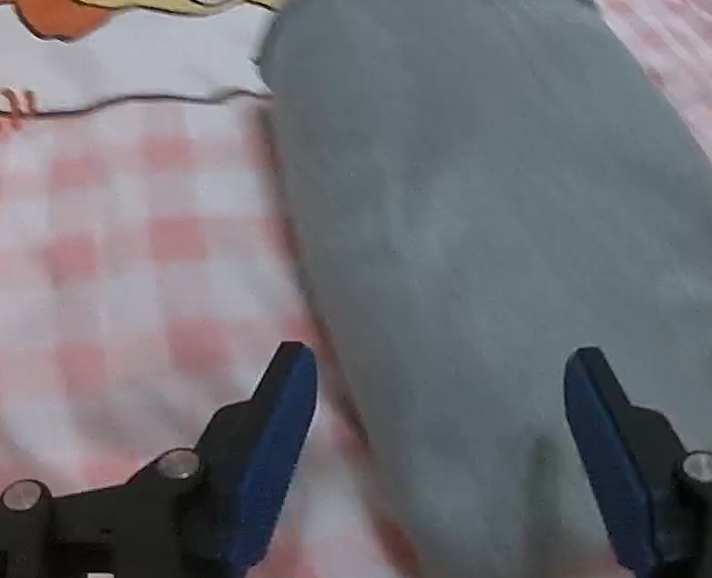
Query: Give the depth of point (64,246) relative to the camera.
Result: About 6.2 in
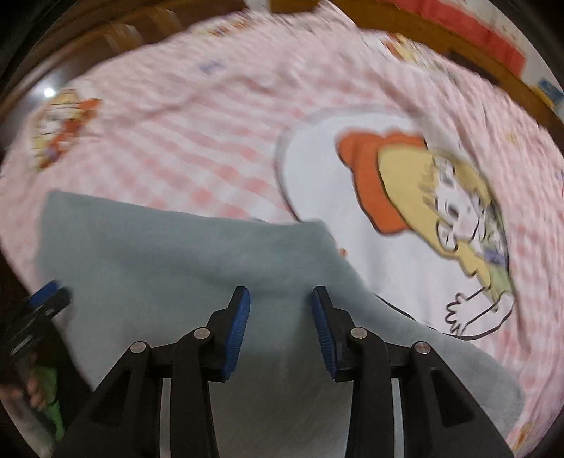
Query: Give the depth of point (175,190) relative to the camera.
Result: About 7.3 in
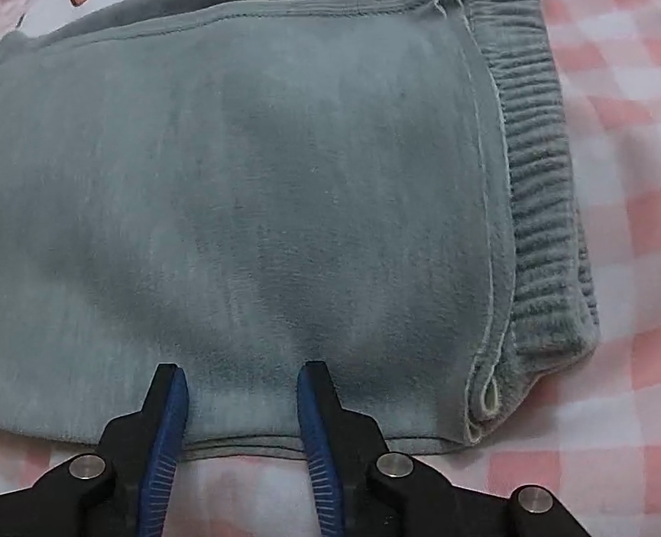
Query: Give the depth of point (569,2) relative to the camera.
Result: About 5.7 in
